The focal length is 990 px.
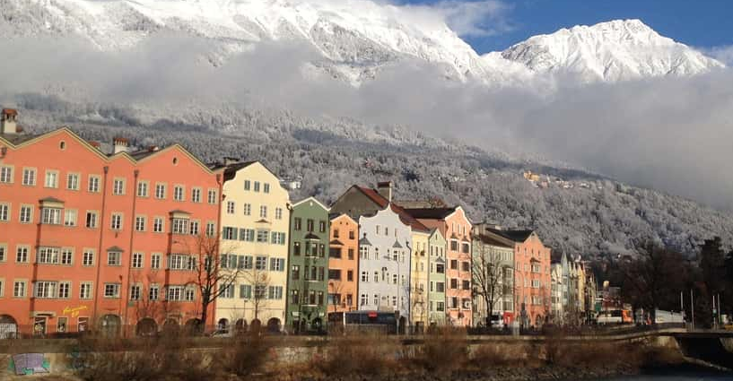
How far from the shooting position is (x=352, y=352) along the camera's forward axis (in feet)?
263

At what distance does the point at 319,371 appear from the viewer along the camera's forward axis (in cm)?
7807

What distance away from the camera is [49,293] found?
80.0 m

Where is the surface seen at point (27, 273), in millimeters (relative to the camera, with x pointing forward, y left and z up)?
(79286, 26924, -6616)

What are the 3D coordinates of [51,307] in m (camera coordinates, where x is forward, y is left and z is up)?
(79.92, 25.20, -9.40)

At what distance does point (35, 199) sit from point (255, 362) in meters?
23.1

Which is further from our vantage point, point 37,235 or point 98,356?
point 37,235

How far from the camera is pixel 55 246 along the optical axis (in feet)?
265

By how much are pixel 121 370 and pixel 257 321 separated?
13519mm

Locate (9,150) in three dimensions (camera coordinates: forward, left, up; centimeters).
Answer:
(7887, 2826, 321)

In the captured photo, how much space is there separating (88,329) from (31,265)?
15.0m

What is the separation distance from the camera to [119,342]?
66.0 meters

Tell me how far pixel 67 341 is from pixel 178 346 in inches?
288

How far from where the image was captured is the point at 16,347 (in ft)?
204

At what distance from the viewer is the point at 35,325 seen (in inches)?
3074

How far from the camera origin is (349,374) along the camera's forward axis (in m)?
79.0

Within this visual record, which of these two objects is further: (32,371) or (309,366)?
(309,366)

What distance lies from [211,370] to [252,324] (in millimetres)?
6960

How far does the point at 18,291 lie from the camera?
258 ft

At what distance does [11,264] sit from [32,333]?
723cm
